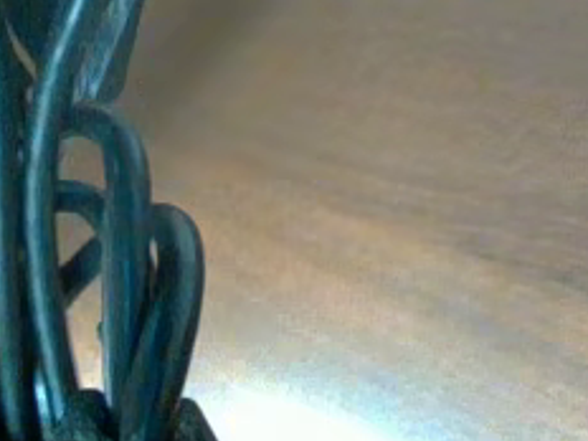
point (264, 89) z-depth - 79cm
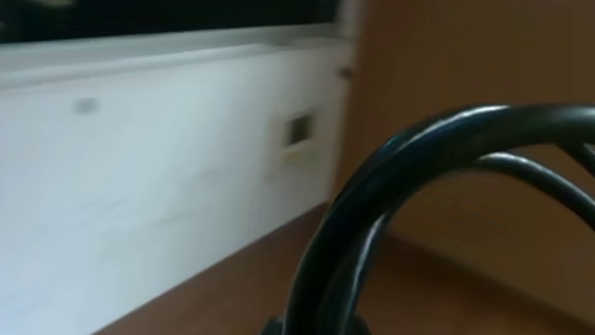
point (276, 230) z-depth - 98cm
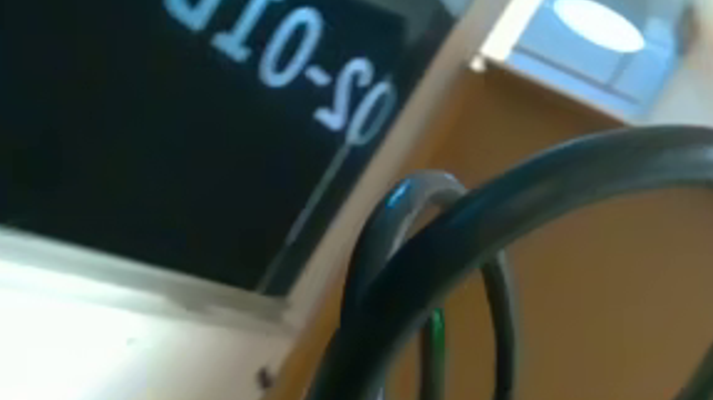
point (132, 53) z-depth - 67cm
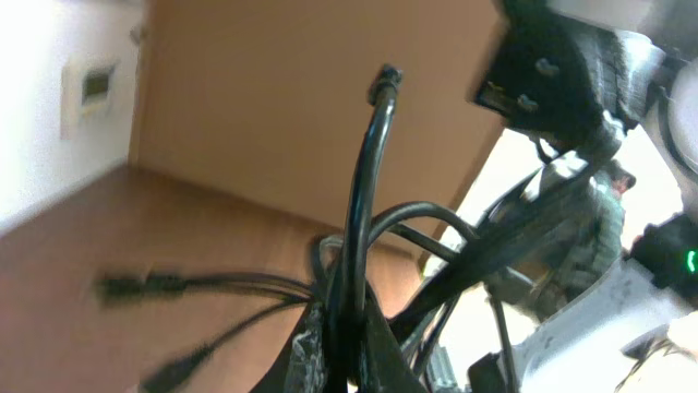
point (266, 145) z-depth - 89cm
